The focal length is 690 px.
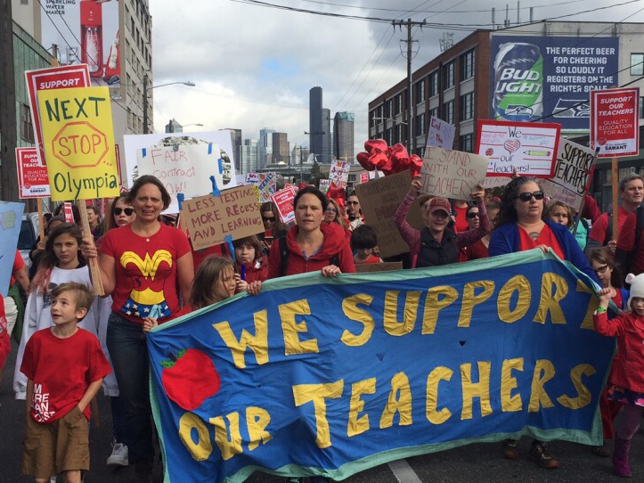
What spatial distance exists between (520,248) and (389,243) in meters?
2.49

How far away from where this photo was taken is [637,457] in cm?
469

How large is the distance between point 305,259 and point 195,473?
1487 mm

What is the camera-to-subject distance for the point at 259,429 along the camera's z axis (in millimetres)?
4088

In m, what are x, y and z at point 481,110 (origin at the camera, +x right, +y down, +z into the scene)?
(11.28, -9.29, 48.49)

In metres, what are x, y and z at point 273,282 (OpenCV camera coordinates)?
(-0.30, 0.25, 4.25)

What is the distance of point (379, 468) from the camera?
4.55 m

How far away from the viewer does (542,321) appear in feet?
15.4

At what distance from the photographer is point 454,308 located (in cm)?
459

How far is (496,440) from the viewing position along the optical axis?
181 inches

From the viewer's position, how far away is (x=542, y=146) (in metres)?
6.98

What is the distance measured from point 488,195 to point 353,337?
311 inches

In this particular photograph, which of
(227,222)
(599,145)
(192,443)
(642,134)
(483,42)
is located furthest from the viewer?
(483,42)

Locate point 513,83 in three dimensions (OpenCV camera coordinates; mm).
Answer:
(13293, -10973, 47556)

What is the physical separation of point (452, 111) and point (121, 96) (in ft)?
86.8

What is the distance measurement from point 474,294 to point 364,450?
1.26 metres

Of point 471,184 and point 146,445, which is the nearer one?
point 146,445

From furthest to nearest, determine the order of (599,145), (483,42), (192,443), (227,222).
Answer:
(483,42) > (599,145) > (227,222) > (192,443)

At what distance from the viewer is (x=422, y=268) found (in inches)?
180

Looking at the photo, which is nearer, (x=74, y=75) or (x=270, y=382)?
(x=270, y=382)

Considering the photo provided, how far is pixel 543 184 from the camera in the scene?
7391 mm

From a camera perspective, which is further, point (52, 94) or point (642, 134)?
point (642, 134)

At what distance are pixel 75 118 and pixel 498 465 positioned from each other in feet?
11.9
